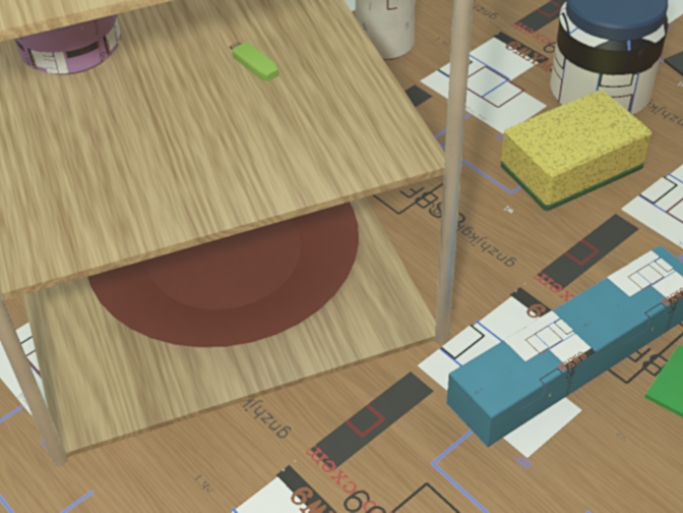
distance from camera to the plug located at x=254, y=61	0.689 m
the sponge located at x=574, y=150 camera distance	0.817 m
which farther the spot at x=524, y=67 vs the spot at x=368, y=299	The spot at x=524, y=67
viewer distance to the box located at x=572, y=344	0.699 m
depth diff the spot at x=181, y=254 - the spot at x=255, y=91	0.117 m
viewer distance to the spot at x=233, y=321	0.745 m
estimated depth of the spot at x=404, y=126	0.653 m
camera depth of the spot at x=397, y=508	0.661 m
